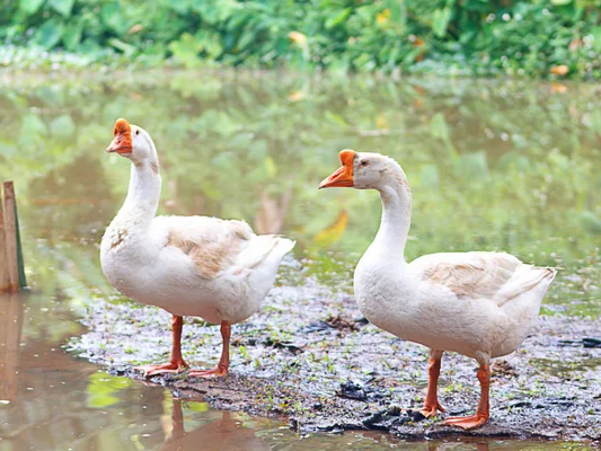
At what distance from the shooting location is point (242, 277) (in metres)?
10.7

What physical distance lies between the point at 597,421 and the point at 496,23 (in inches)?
1323

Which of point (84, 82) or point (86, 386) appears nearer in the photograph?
point (86, 386)

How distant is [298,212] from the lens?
19250mm

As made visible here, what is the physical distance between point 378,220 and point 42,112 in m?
13.7

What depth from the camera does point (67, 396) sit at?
10000 mm

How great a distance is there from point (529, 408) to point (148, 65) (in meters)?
36.9

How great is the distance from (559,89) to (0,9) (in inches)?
621

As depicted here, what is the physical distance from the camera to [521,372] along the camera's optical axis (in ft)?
36.2

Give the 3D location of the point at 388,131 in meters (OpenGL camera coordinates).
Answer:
(1.27, 1.36, -28.63)

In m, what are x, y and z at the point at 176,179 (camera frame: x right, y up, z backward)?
(-1.38, 0.51, -21.99)

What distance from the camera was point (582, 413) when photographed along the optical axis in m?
9.67

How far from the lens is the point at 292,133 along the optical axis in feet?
93.8

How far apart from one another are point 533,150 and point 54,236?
34.2ft

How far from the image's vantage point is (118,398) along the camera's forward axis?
10.0 metres

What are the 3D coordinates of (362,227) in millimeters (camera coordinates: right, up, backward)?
(573, -16, -18285)

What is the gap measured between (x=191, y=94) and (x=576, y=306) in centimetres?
2441

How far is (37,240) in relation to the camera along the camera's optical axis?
16.4 m

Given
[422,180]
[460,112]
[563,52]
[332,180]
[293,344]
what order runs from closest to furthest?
[332,180], [293,344], [422,180], [460,112], [563,52]

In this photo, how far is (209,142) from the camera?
88.8 feet

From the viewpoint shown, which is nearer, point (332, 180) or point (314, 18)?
point (332, 180)

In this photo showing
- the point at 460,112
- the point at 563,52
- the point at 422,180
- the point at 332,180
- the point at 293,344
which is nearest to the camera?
the point at 332,180
